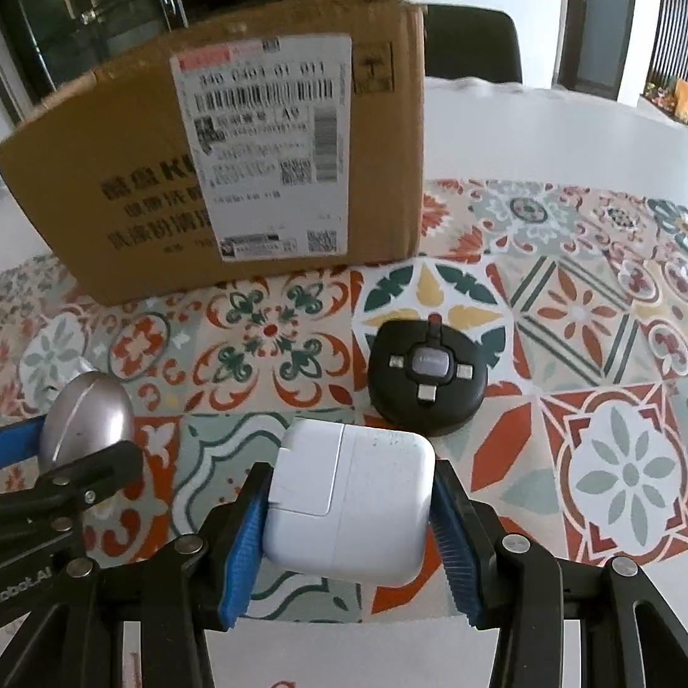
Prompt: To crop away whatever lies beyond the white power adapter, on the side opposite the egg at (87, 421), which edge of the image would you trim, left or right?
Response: right

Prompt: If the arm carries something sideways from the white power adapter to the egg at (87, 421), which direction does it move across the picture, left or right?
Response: left

